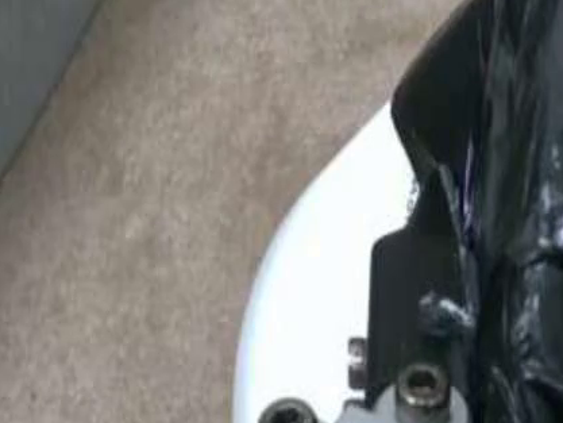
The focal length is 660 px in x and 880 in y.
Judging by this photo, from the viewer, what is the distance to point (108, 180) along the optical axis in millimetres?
503

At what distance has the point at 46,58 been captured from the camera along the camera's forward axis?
0.509 m

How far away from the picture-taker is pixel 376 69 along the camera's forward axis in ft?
1.756

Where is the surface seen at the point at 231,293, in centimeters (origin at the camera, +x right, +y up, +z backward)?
(-3.3, -4.3, -47.3)

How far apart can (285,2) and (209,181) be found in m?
0.145

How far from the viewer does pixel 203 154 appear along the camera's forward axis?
51.1 centimetres

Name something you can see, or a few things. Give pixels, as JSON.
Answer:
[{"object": "white wall", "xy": [317, 279]}, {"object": "black bag liner", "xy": [547, 184]}]

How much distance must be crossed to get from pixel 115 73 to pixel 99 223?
0.101m

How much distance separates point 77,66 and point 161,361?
0.199 metres

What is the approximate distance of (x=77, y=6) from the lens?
0.531 metres

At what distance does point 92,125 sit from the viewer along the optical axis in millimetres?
523

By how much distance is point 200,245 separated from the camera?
485 mm

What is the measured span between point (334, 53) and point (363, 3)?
0.160 feet

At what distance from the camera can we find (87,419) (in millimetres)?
443

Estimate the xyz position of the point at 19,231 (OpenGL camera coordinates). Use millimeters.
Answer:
(-179, -11, -491)
